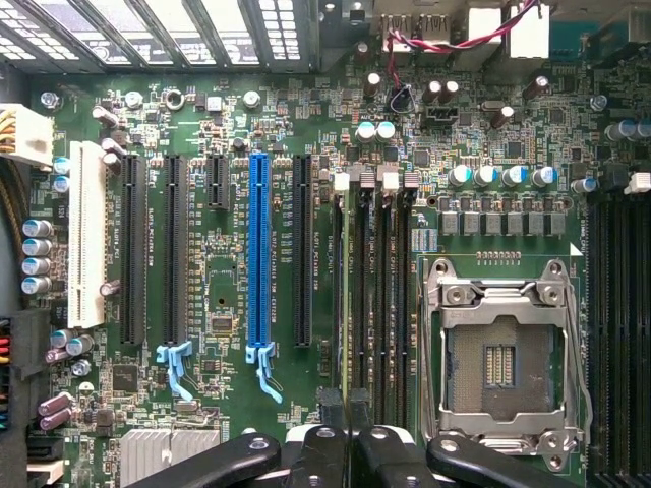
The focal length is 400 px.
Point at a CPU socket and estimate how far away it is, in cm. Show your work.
Pixel: (512, 371)
Edges: (440, 364), (581, 366)
Apparent size = √((581 − 440)² + (366 − 364)²) = 141 px
Actual size ≈ 6.9 cm
Distance from the camera = focal length × actual size ÷ apparent size = 400 × 6.9 ÷ 141 = 19.6 cm
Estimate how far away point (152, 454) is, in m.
0.19
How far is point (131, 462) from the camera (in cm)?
18.8
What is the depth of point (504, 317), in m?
0.20
